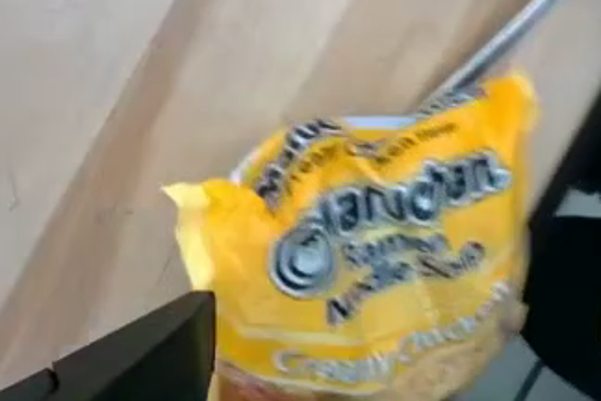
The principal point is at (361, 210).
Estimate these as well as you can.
Position of the packet w.r.t. the fingertips, camera axes x right, y down, z forward, in inches.
Answer: (-0.5, -0.4, 2.3)
